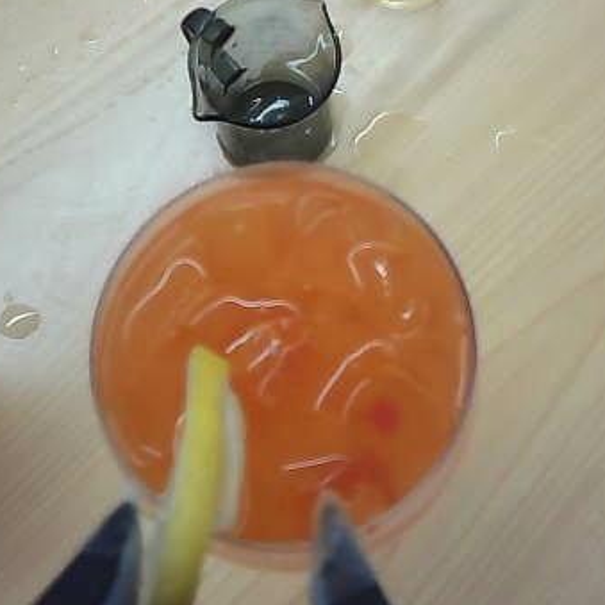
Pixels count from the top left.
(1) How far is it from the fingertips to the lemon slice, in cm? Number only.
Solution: 1.0
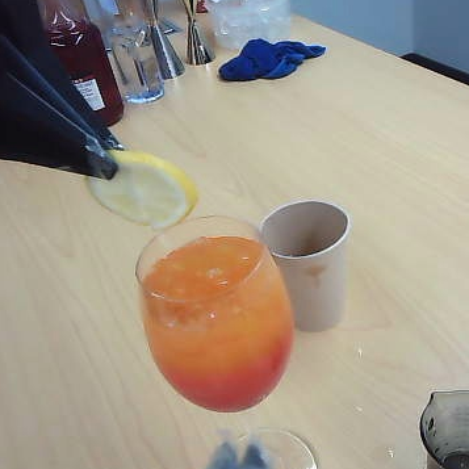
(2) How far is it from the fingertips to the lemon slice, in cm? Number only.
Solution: 19.9
